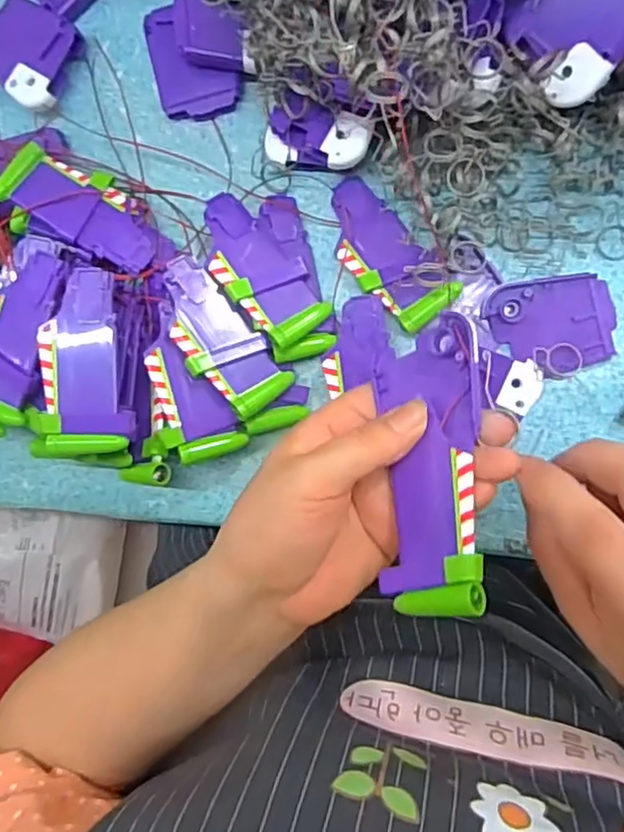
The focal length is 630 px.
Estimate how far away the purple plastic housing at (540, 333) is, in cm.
33.3
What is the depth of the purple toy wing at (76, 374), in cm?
31.0
